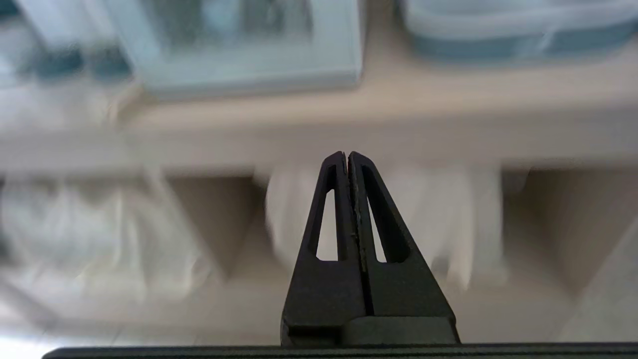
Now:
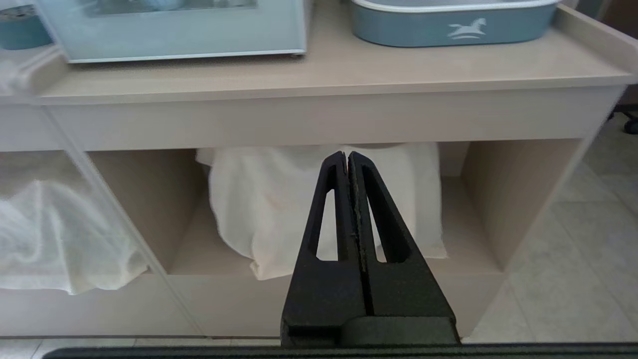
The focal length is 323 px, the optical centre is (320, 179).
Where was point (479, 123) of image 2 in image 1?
[547, 144]
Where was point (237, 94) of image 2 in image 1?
[295, 120]
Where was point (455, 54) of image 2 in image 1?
[520, 71]
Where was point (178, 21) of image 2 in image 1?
[241, 52]
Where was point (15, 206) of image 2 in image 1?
[99, 215]
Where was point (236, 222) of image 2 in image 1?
[290, 235]
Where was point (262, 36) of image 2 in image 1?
[319, 62]
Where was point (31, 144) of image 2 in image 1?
[117, 165]
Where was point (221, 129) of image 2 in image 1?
[279, 152]
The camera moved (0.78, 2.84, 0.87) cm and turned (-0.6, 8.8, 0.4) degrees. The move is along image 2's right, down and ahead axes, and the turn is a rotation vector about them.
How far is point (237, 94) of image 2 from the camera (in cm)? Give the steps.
Same point in image 1: (295, 120)
Lens distortion: small
With the camera's turn undone = (295, 120) rotated by (0.6, -8.8, -0.4) degrees = (244, 115)
Parallax in y = 115 - 94 = 21 px
Pixels from centre = 115 - 179 = -64 px
Depth = (focal length × move down - pixels from centre × move ahead) / parallax = (323 × 2.84 - (-64) × 0.87) / 21 = (917.32 - (-55.68)) / 21 = 973 / 21 = 46.3 cm
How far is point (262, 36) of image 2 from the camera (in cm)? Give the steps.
Same point in image 1: (319, 62)
Lens distortion: small
With the camera's turn undone = (319, 62) rotated by (0.6, -8.8, -0.4) degrees = (268, 57)
Parallax in y = 57 - 36 = 21 px
Pixels from centre = 57 - 179 = -122 px
Depth = (focal length × move down - pixels from centre × move ahead) / parallax = (323 × 2.84 - (-122) × 0.87) / 21 = (917.32 - (-106.14)) / 21 = 1023.46 / 21 = 48.7 cm
